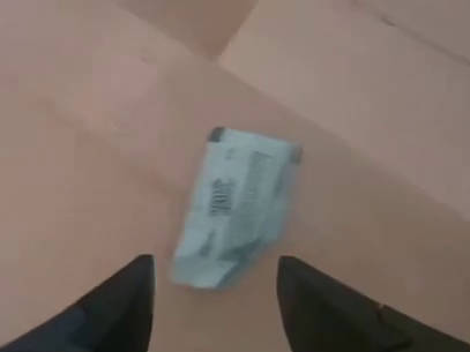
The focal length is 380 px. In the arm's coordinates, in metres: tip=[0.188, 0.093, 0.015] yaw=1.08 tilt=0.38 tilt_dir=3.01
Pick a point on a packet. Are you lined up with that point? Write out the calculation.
Packet: pixel (233, 208)
Going straight down, the gripper lands at: (224, 257)
Offset right in the image ~ 0.004 m
Offset up in the image ~ 0.019 m
Image right, in the arm's axes = (cos(yaw), sin(yaw)) = (cos(1.08), sin(1.08)) = (0.471, 0.882)
Image up, in the arm's axes = (-sin(yaw), cos(yaw)) = (-0.882, 0.471)
Move = offset right * image right + offset up * image up = 0.004 * (0.471, 0.882) + 0.019 * (-0.882, 0.471) = (-0.015, 0.012) m
New position = tip + move = (0.188, 0.093) + (-0.015, 0.012) = (0.173, 0.105) m
Length of the move = sqrt((-0.015)**2 + 0.012**2) = 0.019 m
Lined up (within 0.02 m)? 0.019 < 0.02, so yes
